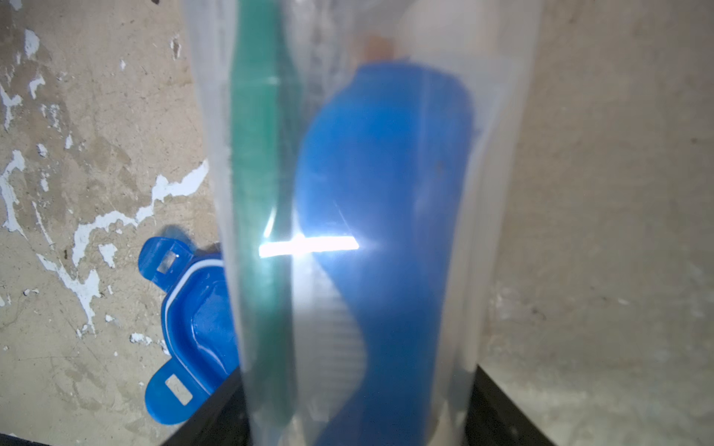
Q: Looking at the image, is the blue lid at (197, 319) situated on the gripper's left or right?
A: left
Q: How far forward, along the gripper's axis, is the blue lid at (197, 319) from the tips of the jaws? I need it in centimeters. Leave out the unit.
A: 4.6
